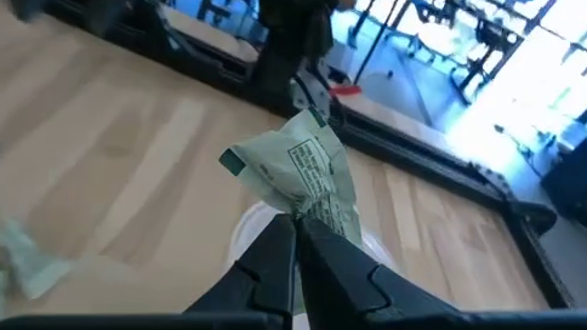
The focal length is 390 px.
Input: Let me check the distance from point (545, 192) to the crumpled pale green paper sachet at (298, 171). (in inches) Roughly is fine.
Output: About 142 in.
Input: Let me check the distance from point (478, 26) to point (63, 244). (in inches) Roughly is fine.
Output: About 177 in.
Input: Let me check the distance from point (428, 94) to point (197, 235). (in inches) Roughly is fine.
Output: About 148 in.
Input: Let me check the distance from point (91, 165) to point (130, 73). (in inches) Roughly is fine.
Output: About 6 in.
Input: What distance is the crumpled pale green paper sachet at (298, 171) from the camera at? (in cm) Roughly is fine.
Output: The camera is 11 cm from the crumpled pale green paper sachet at (298, 171).
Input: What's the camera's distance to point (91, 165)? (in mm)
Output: Depth: 303 mm.
